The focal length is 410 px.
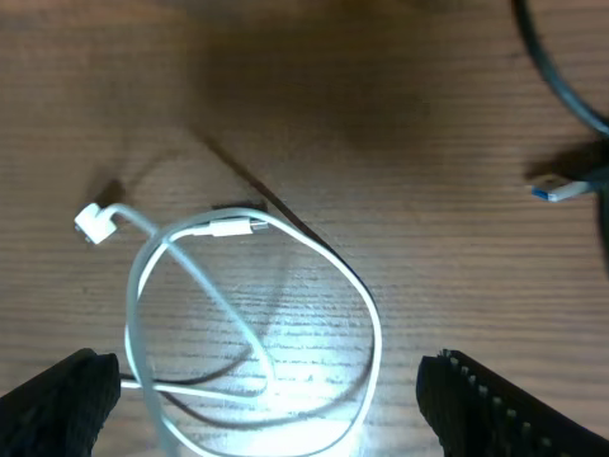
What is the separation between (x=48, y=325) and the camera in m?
0.177

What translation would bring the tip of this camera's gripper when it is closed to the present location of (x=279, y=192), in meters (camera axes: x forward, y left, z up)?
(0.077, 0.002, 0.049)

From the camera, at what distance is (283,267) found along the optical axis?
0.583 ft

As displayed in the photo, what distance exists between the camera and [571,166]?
17.6 cm

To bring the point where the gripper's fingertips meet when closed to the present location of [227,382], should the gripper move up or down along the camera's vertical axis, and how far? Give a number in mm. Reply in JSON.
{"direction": "down", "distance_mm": 37}

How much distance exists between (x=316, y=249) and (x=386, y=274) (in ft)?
0.105

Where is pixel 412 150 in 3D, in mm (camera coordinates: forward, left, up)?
(172, -44, 32)

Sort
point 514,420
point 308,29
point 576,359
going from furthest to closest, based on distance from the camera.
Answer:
point 576,359 → point 308,29 → point 514,420

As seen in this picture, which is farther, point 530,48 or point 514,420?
point 530,48

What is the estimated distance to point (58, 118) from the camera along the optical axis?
0.532 feet

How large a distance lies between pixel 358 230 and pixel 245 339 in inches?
2.73

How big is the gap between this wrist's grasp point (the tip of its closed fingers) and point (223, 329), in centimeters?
9.1

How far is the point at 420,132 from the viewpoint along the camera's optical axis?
0.171 m

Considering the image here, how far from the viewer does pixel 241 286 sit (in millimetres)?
178

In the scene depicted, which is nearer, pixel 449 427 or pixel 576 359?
pixel 449 427

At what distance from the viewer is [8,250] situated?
0.558 feet

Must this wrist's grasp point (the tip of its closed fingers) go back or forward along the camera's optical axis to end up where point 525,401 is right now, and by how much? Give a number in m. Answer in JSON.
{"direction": "back", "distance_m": 0.021}

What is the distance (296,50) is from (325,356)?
13.0 cm

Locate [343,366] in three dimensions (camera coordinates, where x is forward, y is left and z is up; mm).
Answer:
(187, -17, -62)

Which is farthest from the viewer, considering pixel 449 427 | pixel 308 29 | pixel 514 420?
pixel 308 29

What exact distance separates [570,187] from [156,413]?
0.659 ft

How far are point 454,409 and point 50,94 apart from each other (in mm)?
180

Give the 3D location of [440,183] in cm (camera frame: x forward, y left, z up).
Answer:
(17.5, -5.6, 1.9)

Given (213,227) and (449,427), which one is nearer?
(449,427)

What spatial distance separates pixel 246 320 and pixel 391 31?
0.133 meters

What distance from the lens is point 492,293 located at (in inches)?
7.25

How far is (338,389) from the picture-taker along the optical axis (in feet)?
0.620
